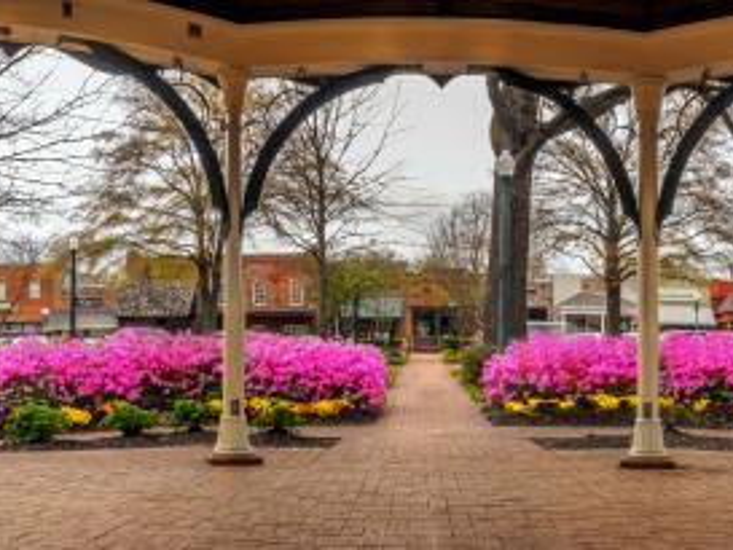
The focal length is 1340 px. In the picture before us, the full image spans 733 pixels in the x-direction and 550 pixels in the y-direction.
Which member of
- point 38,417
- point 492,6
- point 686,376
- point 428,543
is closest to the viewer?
point 428,543

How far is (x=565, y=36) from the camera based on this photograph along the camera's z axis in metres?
10.5

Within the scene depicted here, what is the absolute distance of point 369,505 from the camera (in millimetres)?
8345

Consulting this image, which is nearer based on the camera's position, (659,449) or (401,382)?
(659,449)

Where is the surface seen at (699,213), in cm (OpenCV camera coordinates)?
(861, -160, 3442)

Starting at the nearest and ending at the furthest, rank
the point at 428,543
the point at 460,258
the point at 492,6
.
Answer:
the point at 428,543 < the point at 492,6 < the point at 460,258

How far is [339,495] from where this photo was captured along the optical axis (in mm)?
8857

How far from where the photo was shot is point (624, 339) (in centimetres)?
1787

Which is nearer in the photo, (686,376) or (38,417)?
(38,417)

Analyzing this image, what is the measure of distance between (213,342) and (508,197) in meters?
7.30

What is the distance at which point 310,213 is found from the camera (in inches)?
1149

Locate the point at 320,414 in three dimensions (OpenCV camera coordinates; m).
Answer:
(-0.55, 1.70, 16.31)

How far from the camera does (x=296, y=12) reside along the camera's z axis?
405 inches

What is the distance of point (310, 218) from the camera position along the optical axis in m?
29.6

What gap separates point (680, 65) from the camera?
10808 mm

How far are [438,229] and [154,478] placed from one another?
45.0m

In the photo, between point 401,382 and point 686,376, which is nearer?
point 686,376

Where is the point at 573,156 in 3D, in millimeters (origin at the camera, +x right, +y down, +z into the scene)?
(5154, -2944, 33242)

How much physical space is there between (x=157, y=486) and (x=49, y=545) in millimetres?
2492

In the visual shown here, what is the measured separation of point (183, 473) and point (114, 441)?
332 centimetres

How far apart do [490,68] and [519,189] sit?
11593 millimetres

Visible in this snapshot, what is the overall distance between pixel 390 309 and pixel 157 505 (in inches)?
1994

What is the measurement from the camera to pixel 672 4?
10.1m
